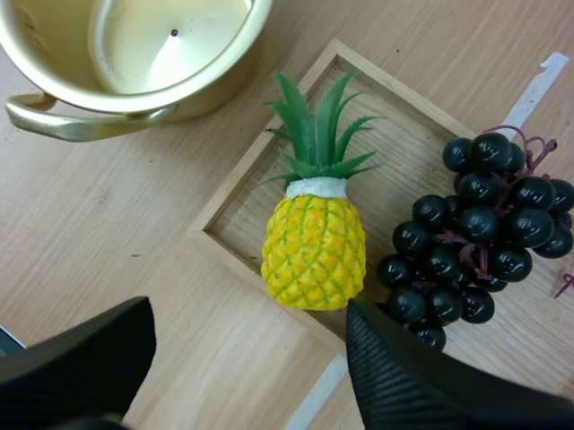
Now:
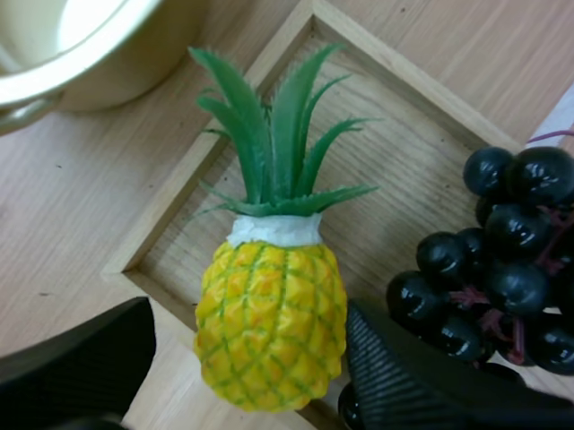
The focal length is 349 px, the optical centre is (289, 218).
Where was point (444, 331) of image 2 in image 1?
[433, 259]
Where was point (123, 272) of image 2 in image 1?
[203, 230]
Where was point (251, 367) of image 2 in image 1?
[306, 271]
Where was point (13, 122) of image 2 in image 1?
[145, 122]
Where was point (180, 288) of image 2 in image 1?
[241, 246]
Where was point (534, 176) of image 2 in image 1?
[484, 150]
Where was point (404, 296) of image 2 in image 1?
[404, 236]
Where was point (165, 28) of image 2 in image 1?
[241, 63]
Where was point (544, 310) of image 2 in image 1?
[498, 240]
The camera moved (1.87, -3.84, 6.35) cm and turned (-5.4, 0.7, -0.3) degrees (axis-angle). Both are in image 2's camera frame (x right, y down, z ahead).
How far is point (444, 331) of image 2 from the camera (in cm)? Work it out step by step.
Same point in image 1: (433, 259)
Lens distortion: small
Without the rotation = (433, 259) rotated by (5.4, -0.7, 0.3) degrees = (427, 227)
Disparity in y = 227 - 331 = -104 px
Pixels from centre = 227 - 218 = 9 px
Depth = (focal length · move down - pixels from centre · move ahead) / disparity = (349 · (-3.84) - 9 · 6.35) / (-104) = (-1340.16 - 57.15) / (-104) = -1397.31 / (-104) = 13.4 cm
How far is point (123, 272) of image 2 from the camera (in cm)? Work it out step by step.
Same point in image 1: (203, 230)
Lens distortion: small
Without the rotation = (203, 230) rotated by (5.4, -0.7, 0.3) degrees = (198, 197)
Disparity in x = 198 - 123 = 75 px
Pixels from centre = 198 - 289 = -91 px
Depth = (focal length · move right - pixels from centre · move ahead) / disparity = (349 · 1.87 - (-91) · 6.35) / 75 = (652.63 - (-577.85)) / 75 = 1230.48 / 75 = 16.4 cm
